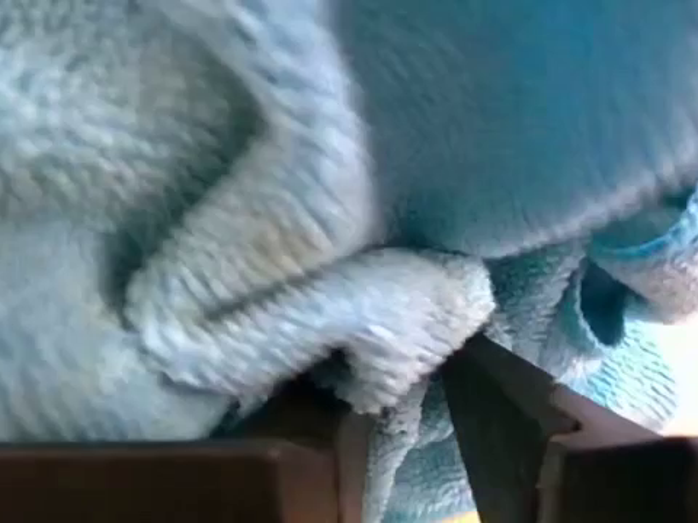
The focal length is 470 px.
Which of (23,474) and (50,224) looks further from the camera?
(50,224)

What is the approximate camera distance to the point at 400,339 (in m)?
0.071

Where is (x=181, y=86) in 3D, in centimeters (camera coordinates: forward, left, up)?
(6.4, 2.2, 2.3)

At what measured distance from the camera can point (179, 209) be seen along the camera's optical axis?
0.233 feet

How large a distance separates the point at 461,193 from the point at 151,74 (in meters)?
0.048

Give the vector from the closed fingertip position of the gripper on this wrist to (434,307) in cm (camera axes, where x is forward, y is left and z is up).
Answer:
(-3.5, 0.2, 1.2)

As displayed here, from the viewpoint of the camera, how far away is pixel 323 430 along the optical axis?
0.061m

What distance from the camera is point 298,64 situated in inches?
2.44

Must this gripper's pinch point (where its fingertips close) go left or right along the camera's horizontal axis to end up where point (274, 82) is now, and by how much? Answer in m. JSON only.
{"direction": "left", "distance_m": 0.025}

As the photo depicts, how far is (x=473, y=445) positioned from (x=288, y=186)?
0.057m

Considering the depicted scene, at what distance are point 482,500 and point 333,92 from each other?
0.071m

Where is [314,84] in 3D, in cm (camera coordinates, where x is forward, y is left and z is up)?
(6.3, 0.4, 2.3)

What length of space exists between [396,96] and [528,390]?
4.8cm

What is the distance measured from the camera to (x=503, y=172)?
7.3 centimetres

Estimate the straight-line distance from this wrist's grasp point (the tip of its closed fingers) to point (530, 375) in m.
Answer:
0.035

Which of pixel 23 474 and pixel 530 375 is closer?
pixel 23 474

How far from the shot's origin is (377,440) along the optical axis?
8.4cm

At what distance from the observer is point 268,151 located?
66mm

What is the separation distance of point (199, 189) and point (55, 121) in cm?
1.9

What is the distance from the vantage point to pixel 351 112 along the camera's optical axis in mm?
66

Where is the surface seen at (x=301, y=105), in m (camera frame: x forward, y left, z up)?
(0.063, 0.006, 0.021)

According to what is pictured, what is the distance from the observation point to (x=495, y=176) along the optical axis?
0.240 feet

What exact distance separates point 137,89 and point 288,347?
4.1cm
